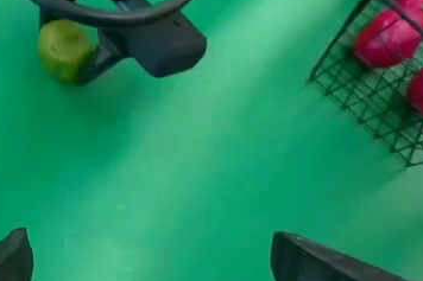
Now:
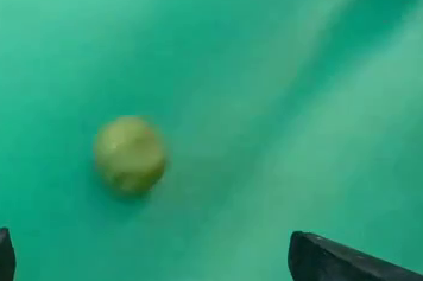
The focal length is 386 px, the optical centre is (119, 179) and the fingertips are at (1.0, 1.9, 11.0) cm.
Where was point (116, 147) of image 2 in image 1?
[51, 41]
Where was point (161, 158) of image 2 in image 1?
[88, 49]
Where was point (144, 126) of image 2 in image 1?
[72, 28]
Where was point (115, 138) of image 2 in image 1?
[50, 36]
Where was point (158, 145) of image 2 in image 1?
[85, 40]
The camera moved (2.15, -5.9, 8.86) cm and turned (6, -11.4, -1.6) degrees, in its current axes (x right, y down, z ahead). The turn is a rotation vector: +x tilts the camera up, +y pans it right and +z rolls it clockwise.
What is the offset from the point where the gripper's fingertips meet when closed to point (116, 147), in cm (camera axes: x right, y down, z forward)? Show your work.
In image 1: (51, 41)
Lens distortion: small
With the camera's turn undone = (51, 41) rotated by (-6, 11.4, 1.6) degrees = (133, 86)
Parallax in y = 86 - 147 = -61 px
Pixels from centre = 86 - 179 = -93 px
Depth = (focal length * move down - pixels from centre * move ahead) / parallax = (386 * (-5.9) - (-93) * 8.86) / (-61) = (-2277.4 - (-823.98)) / (-61) = -1453.42 / (-61) = 23.8 cm
Right of the camera = (x - centre x) * depth / focal length = (116 - 119) * 23.8 / 386 = -0.2 cm
Down from the camera = (y - centre y) * depth / focal length = (147 - 179) * 23.8 / 386 = -2.0 cm
Offset = (right, down, depth) - fingertips = (-0.2, -2.0, 23.8) - (1.0, 1.9, 11.0) = (-1.2, -3.9, 12.8) cm
If I closed now, would that point be between the fingertips? no
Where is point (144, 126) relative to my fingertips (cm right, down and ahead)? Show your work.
In image 1: (72, 28)
Lens distortion: small
With the camera's turn undone = (72, 28) rotated by (-6, 11.4, 1.6) degrees = (153, 73)
Parallax in y = 73 - 126 = -53 px
Pixels from centre = 73 - 179 = -106 px
Depth = (focal length * move down - pixels from centre * move ahead) / parallax = (386 * (-5.9) - (-106) * 8.86) / (-53) = (-2277.4 - (-939.16)) / (-53) = -1338.24 / (-53) = 25.2 cm
Right of the camera = (x - centre x) * depth / focal length = (144 - 119) * 25.2 / 386 = 1.6 cm
Down from the camera = (y - centre y) * depth / focal length = (126 - 179) * 25.2 / 386 = -3.5 cm
Offset = (right, down, depth) - fingertips = (1.6, -3.5, 25.2) - (1.0, 1.9, 11.0) = (0.6, -5.4, 14.2) cm
If I closed now, would that point be between the fingertips? no
